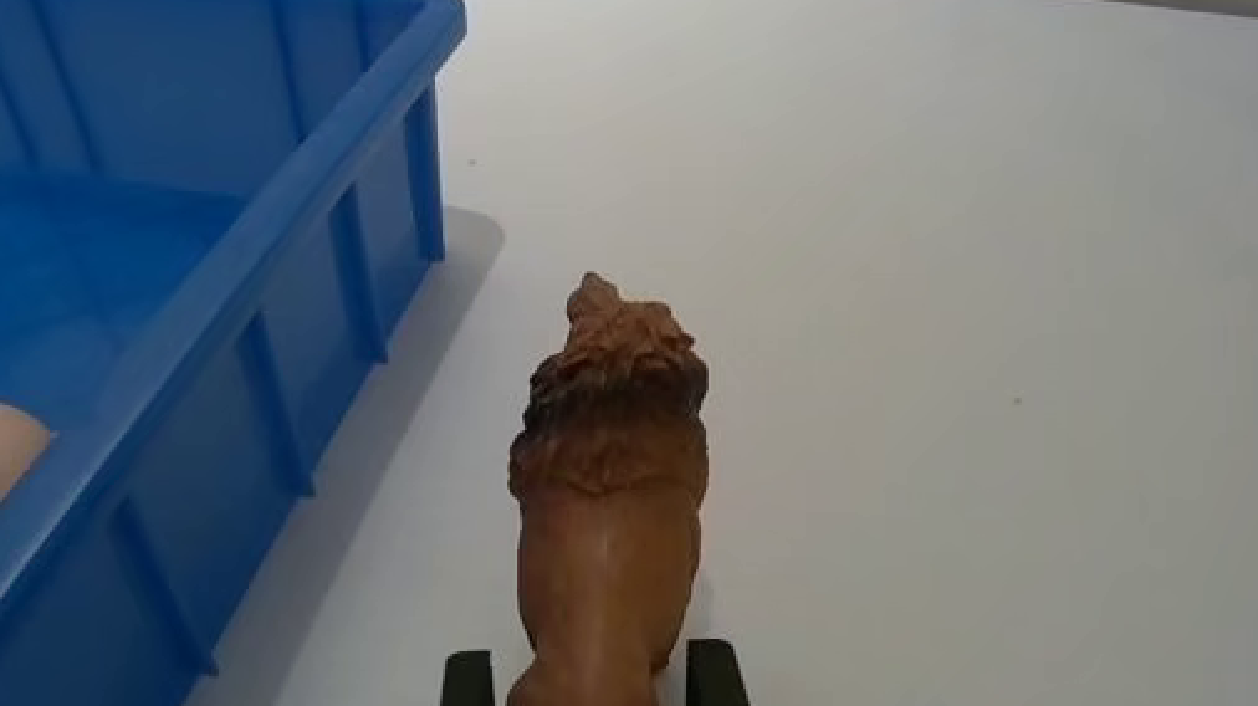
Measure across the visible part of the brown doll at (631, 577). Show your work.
True size ~ 3.0 cm
Edges: (518, 577), (694, 577)
Size in pixels = 694 - 518 = 176 px
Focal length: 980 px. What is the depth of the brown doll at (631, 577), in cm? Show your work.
Depth = focal length * true size / size in pixels = 980 * 3.0 / 176 = 16.7 cm
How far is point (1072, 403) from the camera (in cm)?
25.3
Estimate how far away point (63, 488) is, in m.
0.133
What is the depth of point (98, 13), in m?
0.268
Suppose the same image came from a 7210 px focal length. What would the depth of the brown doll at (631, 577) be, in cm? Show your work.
Depth = focal length * true size / size in pixels = 7210 * 3.0 / 176 = 122.9 cm
